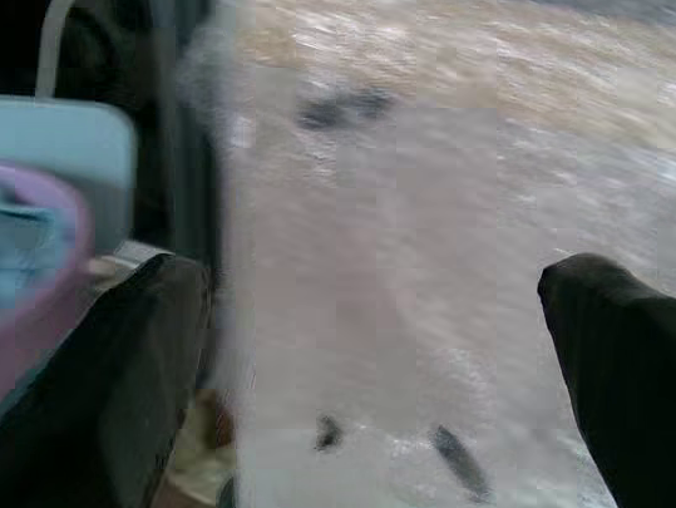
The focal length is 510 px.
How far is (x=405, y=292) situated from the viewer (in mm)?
292

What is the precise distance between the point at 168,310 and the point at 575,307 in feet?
0.229

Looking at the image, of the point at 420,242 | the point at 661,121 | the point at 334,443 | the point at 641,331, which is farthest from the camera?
the point at 334,443

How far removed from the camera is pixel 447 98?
0.243 m

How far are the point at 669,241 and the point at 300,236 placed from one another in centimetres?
19.0

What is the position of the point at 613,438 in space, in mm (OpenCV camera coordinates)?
(43, 29, 80)

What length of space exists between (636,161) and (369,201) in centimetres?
12.8

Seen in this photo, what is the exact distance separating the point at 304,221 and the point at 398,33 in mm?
115

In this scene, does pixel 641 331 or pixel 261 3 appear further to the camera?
pixel 261 3

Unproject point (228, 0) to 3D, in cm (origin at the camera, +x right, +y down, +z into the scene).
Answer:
(-5.9, -13.8, 27.2)

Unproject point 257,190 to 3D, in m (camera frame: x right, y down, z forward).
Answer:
(-0.048, -0.038, 0.302)

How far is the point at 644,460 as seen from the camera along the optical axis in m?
0.072

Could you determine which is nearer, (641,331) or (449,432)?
(641,331)

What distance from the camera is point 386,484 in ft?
1.178

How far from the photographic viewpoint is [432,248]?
275mm

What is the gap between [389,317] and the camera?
0.304m

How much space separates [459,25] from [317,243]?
13.9cm

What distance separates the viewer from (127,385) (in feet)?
0.212

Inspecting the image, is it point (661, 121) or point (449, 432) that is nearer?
point (661, 121)

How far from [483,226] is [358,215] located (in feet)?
0.222

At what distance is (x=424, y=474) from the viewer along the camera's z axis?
0.340 m

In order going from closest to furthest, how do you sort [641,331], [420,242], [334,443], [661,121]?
1. [641,331]
2. [661,121]
3. [420,242]
4. [334,443]

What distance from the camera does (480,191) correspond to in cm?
25.5
